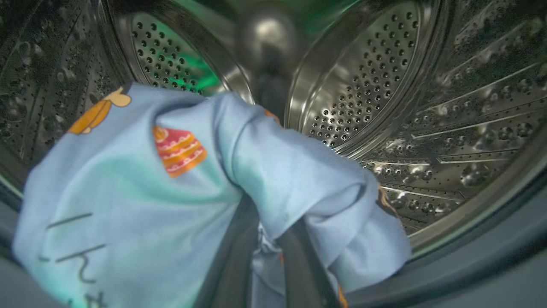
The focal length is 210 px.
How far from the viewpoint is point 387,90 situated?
35.1 centimetres

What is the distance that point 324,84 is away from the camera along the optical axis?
1.189ft

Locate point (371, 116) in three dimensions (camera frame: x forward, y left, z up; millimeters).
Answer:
(375, -181, 57)

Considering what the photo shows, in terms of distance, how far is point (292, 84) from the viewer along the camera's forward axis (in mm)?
354

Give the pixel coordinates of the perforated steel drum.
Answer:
(448, 106)

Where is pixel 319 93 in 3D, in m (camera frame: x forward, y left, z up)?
(0.369, -0.085, 0.096)

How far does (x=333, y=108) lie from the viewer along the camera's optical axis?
0.38 meters

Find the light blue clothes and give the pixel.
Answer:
(141, 192)

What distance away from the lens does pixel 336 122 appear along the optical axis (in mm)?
391

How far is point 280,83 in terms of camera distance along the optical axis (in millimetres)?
353

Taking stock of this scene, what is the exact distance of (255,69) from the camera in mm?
346

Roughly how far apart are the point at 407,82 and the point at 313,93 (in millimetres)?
153

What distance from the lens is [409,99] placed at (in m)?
0.33
